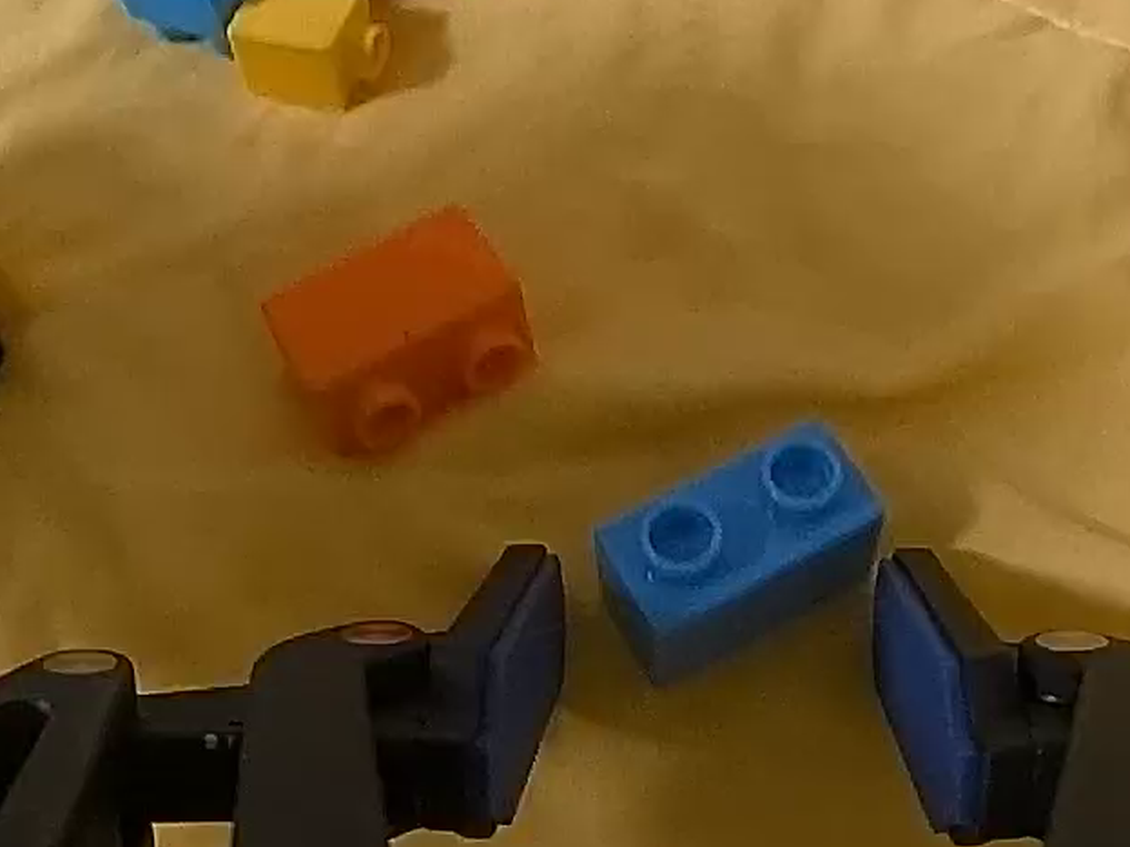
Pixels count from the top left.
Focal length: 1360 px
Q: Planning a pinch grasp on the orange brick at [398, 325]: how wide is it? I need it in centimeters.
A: Probably around 3.2 cm.
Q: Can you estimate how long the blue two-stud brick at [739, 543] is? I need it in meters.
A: 0.033 m, roughly.
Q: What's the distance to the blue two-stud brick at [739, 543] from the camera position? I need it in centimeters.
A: The blue two-stud brick at [739, 543] sits about 15.1 cm away.
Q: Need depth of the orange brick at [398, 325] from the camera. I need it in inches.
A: 6.6 in, roughly.
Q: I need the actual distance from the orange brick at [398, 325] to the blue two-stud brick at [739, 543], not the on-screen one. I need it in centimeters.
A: They're about 5.2 cm apart.
